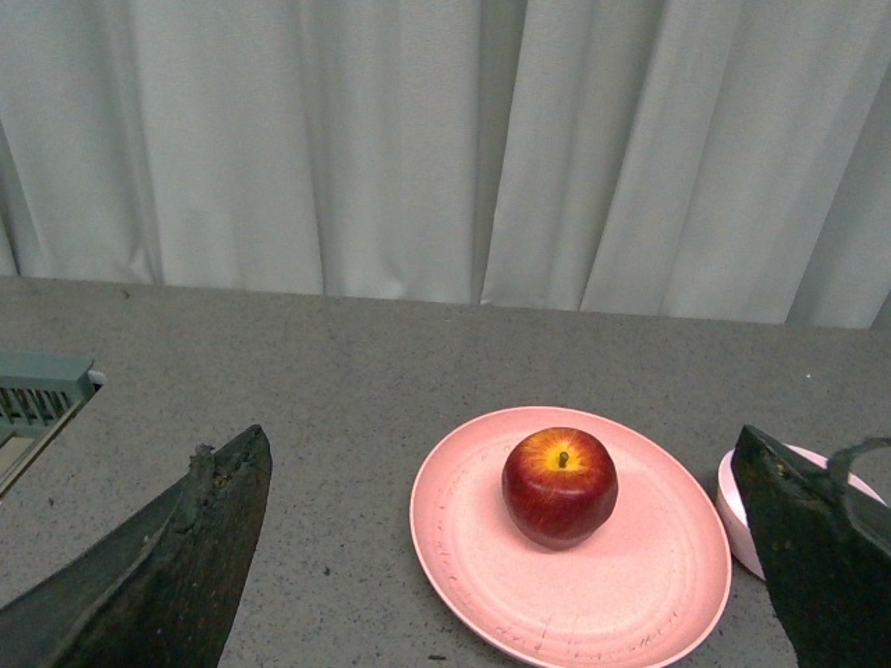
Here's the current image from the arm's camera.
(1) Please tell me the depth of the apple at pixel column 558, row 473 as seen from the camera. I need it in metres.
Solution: Somewhere near 0.374 m.
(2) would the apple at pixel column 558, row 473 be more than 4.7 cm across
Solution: Yes.
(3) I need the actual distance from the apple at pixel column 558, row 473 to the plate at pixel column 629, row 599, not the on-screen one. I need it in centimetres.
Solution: It's about 9.8 cm.
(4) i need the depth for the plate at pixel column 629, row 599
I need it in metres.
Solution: About 0.373 m.
